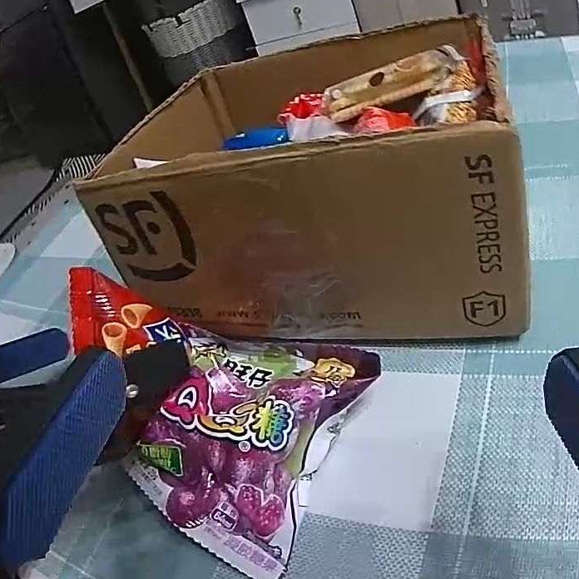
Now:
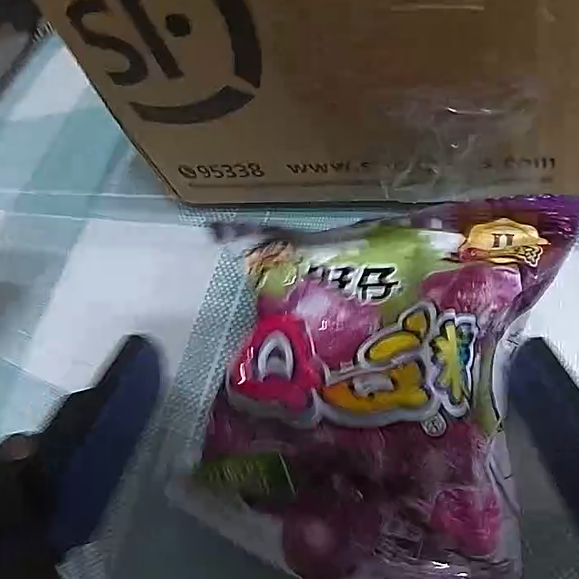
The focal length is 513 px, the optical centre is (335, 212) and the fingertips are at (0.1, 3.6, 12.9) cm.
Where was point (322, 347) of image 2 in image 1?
[215, 400]
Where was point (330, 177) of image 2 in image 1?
[238, 320]
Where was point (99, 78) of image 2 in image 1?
[111, 248]
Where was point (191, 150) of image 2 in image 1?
[161, 295]
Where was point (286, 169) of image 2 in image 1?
[214, 313]
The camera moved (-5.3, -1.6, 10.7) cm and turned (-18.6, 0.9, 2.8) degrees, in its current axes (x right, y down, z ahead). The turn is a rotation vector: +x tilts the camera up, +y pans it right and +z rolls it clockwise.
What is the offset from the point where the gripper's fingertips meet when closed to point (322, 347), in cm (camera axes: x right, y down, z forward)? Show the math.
Match in image 1: (215, 400)
Lens distortion: too large to triangulate
Depth by eye ≈ 10.0 cm
Right of the camera = (x - centre x) * depth / focal length = (322 - 335) * 10.0 / 513 = -0.3 cm
Down from the camera = (y - centre y) * depth / focal length = (347 - 212) * 10.0 / 513 = 2.6 cm
From the fingertips = (right, down, depth) - fingertips = (-0.3, 2.6, 10.0) - (0.1, 3.6, 12.9) = (-0.4, -1.0, -2.9) cm
If I closed now, would that point be between the fingertips? maybe
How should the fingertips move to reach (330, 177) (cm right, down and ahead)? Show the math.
Match in image 1: (238, 320)
Lens distortion: small
Corrected for the turn = (238, 320) rotated by (18.6, -0.9, -2.8) degrees = (232, 157)
Disparity in x = 232 - 330 = -98 px
Pixels from centre = 232 - 335 = -103 px
Depth = (focal length * move right - pixels from centre * move ahead) / disparity = (513 * (-5.3) - (-103) * 10.7) / (-98) = (-2718.9 - (-1102.1)) / (-98) = -1616.8 / (-98) = 16.5 cm
Right of the camera = (x - centre x) * depth / focal length = (330 - 335) * 16.5 / 513 = -0.2 cm
Down from the camera = (y - centre y) * depth / focal length = (177 - 212) * 16.5 / 513 = -1.1 cm
From the fingertips = (right, down, depth) - fingertips = (-0.2, -1.1, 16.5) - (0.1, 3.6, 12.9) = (-0.3, -4.7, 3.6) cm
If I closed now, would that point be between the fingertips? no
